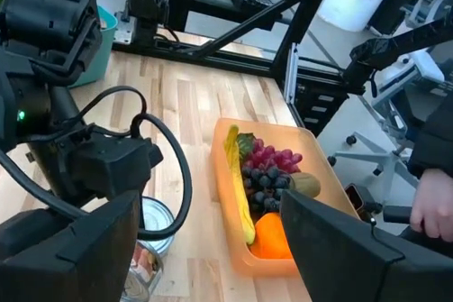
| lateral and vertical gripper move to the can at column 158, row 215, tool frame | left: 4.6 cm, down: 15.2 cm |
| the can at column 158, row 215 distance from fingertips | 27.8 cm |
